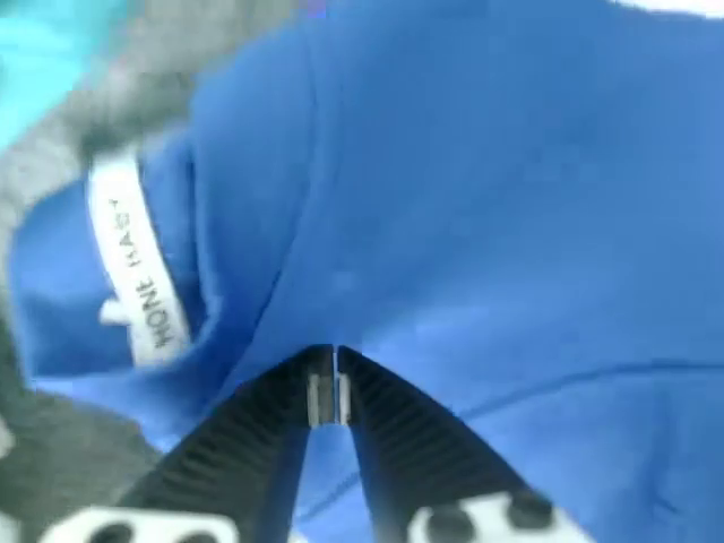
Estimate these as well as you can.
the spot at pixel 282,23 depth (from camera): 10.8 cm
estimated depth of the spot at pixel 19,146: 11.6 cm
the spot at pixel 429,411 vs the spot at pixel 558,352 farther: the spot at pixel 558,352
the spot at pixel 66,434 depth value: 15.2 cm
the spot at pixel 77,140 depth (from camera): 11.7 cm
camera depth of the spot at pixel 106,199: 12.2 cm
